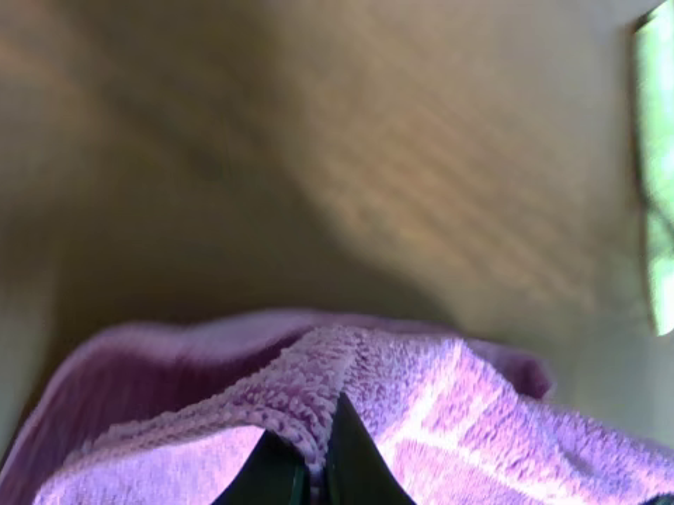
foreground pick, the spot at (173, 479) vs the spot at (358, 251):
the spot at (173, 479)
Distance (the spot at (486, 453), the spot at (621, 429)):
13.2 in
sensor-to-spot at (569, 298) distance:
14.0 in
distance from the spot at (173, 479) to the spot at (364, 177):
5.5 in
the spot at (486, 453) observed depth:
8.0 in
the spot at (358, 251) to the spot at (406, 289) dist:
1.5 in
